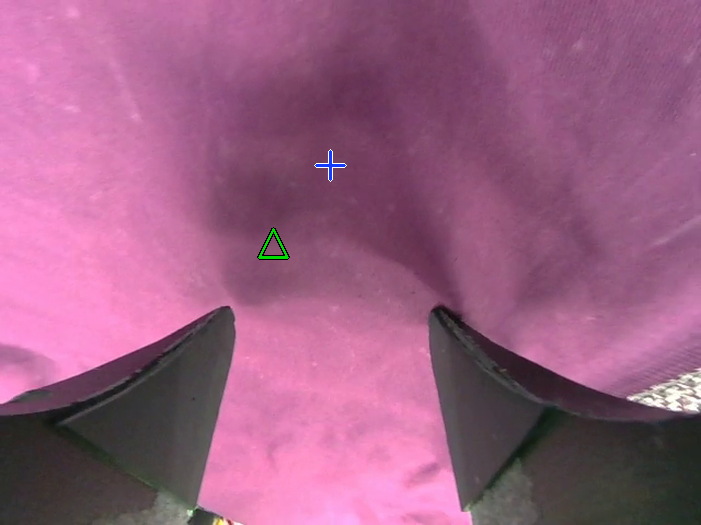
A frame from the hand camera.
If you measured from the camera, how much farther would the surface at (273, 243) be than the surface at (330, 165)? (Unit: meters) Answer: About 0.025 m.
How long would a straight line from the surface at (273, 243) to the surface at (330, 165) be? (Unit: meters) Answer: About 0.035 m.
